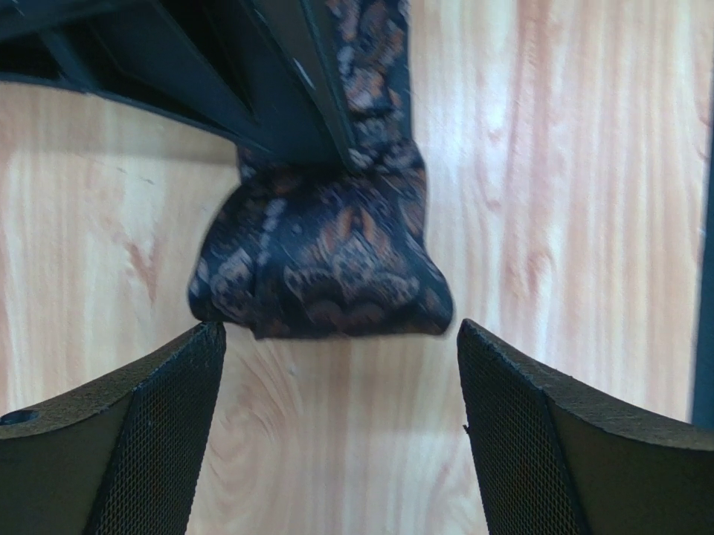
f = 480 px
Tell me: pixel (496, 513) or pixel (581, 313), which is nearer the camera? -> pixel (496, 513)
Need depth of pixel (341, 445) from the camera. In inches, please. -> about 7 inches
What depth would a depth sensor at the camera report for pixel (216, 436) in inches? -> about 7 inches
